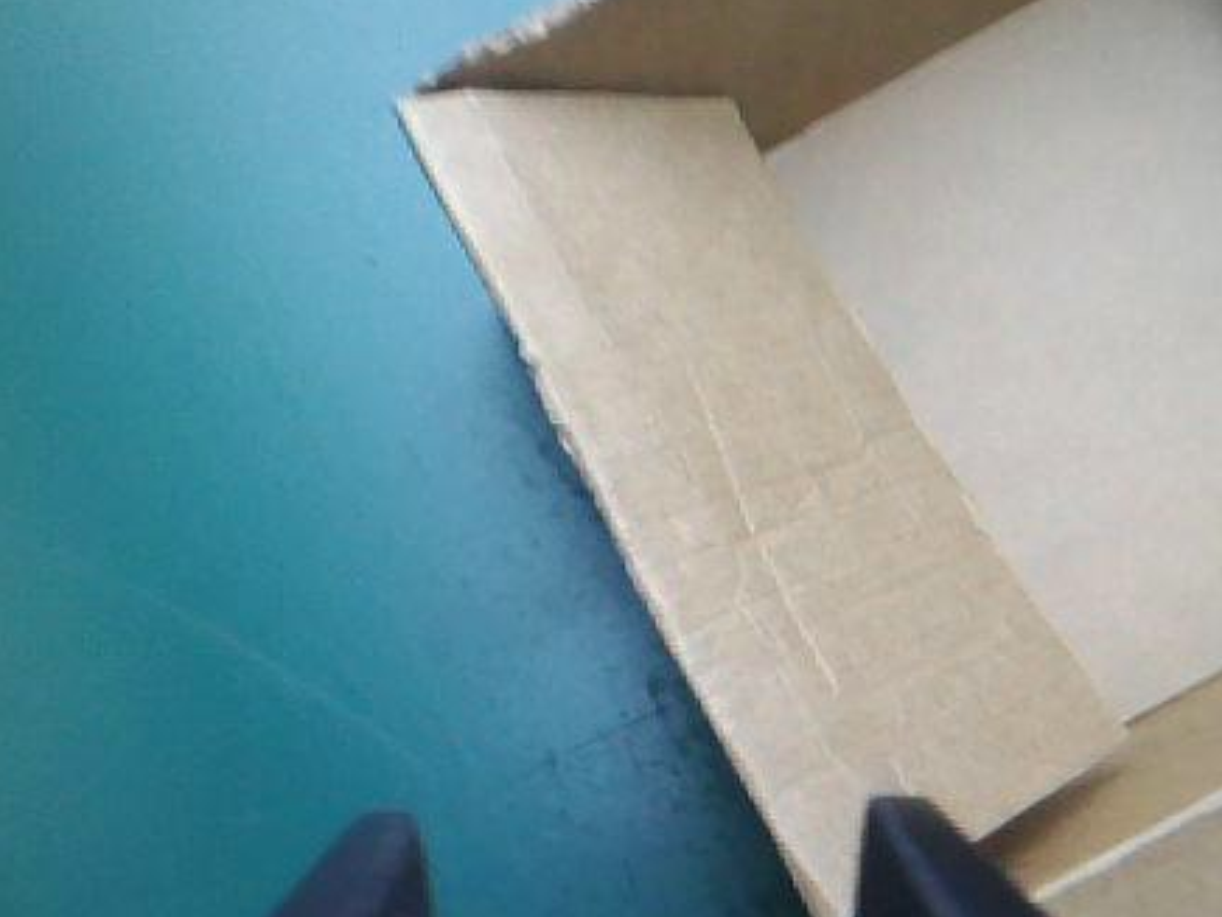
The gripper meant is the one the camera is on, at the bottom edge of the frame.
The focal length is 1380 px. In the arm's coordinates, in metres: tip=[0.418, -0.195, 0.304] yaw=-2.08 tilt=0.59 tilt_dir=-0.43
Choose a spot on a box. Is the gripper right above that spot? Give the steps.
Box: at (1030, 351)
Going straight down, the gripper lands at: (689, 874)
Error right in the image ≈ 0.087 m
Error up in the image ≈ 0.122 m
Image right, in the arm's axes = (cos(yaw), sin(yaw)) = (cos(-2.08), sin(-2.08)) = (-0.487, -0.873)
Image up, in the arm's axes = (-sin(yaw), cos(yaw)) = (0.873, -0.487)
Move = error right · image right + error up · image up = 0.087 · (-0.487, -0.873) + 0.122 · (0.873, -0.487) = (0.064, -0.135) m
New position = tip + move = (0.418, -0.195) + (0.064, -0.135) = (0.482, -0.330) m
Distance to move = √(0.064² + (-0.135)²) = 0.149 m
Lined up (within 0.02 m)? 0.149 ≥ 0.02, so no
